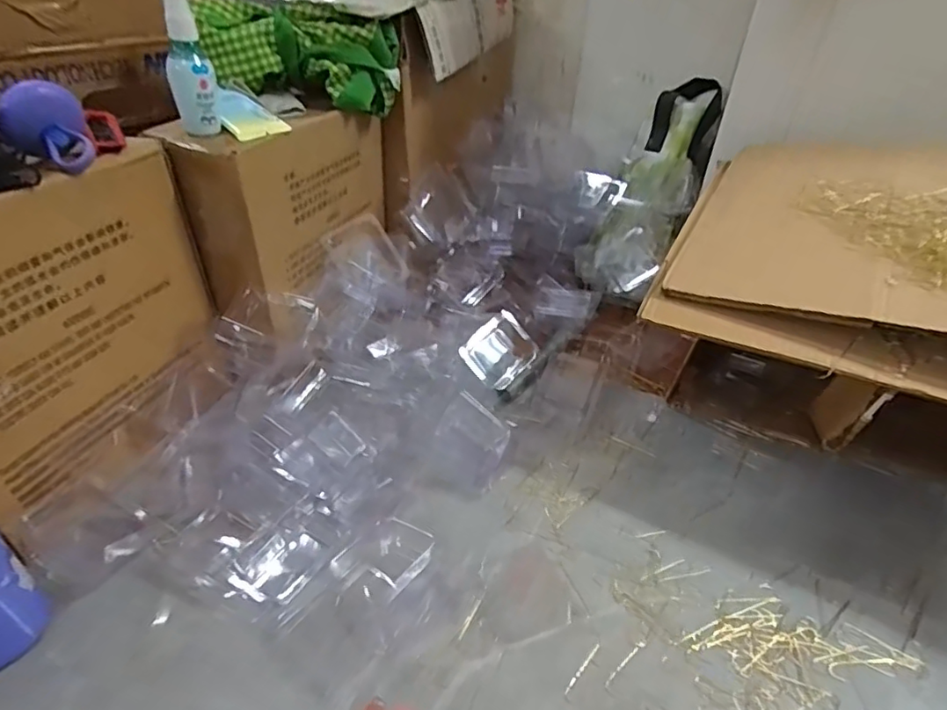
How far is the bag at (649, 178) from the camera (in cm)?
81.5
